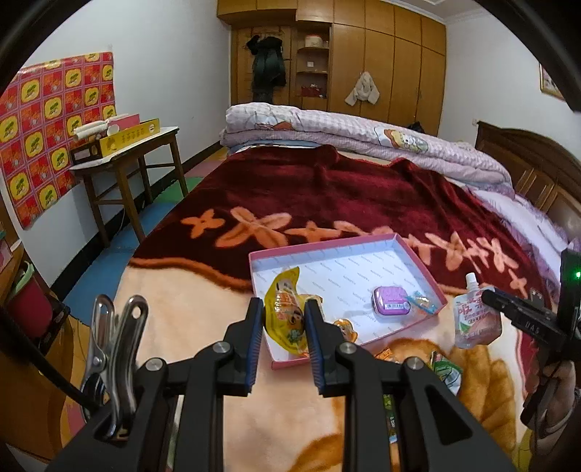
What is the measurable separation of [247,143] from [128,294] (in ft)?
3.225

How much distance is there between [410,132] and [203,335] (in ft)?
4.646

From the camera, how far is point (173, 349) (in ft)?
0.819

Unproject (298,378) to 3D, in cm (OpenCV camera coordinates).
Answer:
(2.1, 15.3, 22.9)

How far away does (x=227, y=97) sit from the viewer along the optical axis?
2692mm

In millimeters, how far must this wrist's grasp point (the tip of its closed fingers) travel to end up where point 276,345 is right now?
153

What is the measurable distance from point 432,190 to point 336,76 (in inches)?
91.88

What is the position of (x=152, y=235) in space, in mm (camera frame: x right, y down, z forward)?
(-274, -26, 420)

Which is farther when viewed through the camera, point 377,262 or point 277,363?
point 377,262

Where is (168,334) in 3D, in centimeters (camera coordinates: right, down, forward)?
(-15.7, 12.1, 26.5)

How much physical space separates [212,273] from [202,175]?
6.407ft

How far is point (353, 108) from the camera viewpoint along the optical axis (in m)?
2.283

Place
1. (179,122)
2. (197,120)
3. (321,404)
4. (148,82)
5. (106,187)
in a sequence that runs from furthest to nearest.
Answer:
(197,120) → (179,122) → (148,82) → (106,187) → (321,404)

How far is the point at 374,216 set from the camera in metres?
0.492

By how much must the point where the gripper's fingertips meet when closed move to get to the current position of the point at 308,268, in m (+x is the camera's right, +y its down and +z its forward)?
(0.045, -0.003, 0.224)

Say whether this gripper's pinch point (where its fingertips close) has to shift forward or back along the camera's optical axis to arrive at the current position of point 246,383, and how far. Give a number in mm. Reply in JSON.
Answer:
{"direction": "back", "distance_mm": 64}

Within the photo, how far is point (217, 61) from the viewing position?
2078 millimetres

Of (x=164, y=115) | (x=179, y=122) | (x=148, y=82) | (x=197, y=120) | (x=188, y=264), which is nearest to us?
(x=188, y=264)

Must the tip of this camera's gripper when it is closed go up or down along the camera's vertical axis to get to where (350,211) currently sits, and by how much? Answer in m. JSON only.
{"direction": "up", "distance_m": 0.122}

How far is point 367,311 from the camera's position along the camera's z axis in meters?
0.295

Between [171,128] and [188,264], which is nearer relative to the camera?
[188,264]

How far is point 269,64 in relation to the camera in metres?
2.254

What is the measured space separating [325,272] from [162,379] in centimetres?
31.1

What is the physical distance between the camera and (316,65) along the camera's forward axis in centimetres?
230.0

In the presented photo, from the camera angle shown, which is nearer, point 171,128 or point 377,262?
point 377,262

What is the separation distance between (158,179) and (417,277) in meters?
1.917

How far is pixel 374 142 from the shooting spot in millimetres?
984
